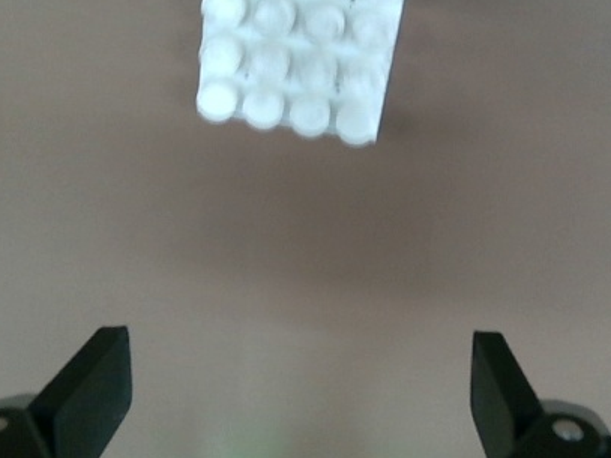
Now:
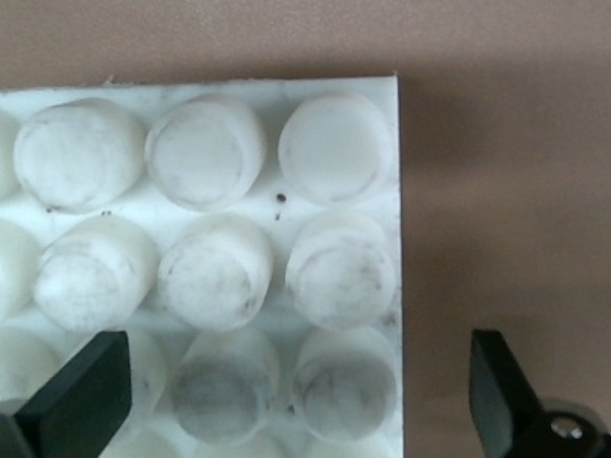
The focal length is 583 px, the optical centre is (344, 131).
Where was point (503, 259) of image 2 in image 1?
[439, 44]
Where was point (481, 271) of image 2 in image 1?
[429, 47]
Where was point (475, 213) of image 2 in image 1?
[431, 22]
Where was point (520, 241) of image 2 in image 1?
[447, 38]
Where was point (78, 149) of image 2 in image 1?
out of view
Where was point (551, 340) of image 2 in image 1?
[451, 83]
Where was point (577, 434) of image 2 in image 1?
on the gripper
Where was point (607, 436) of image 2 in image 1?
on the gripper
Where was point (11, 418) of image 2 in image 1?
on the gripper
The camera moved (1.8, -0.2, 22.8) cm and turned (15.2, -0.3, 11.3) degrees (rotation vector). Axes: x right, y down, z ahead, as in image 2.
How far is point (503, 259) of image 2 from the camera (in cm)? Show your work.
Match in image 1: (439, 44)
Lens distortion: small
With the camera's turn undone = (439, 44) rotated by (-15.2, 0.3, -11.3) degrees = (438, 181)
Parallax in y = 181 - 259 = -78 px
Pixels from centre = 181 - 131 = 50 px
Depth = (focal length · move down - pixels from centre · move ahead) / parallax = (583 · (-0.2) - 50 · 22.8) / (-78) = (-116.6 - 1140) / (-78) = -1256.6 / (-78) = 16.1 cm
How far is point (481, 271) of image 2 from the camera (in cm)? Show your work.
Match in image 1: (429, 47)
Lens distortion: small
With the camera's turn undone = (429, 47) rotated by (-15.2, 0.3, -11.3) degrees = (429, 186)
Parallax in y = 186 - 271 = -85 px
Pixels from centre = 186 - 131 = 55 px
Depth = (focal length · move down - pixels from centre · move ahead) / parallax = (583 · (-0.2) - 55 · 22.8) / (-85) = (-116.6 - 1254) / (-85) = -1370.6 / (-85) = 16.1 cm
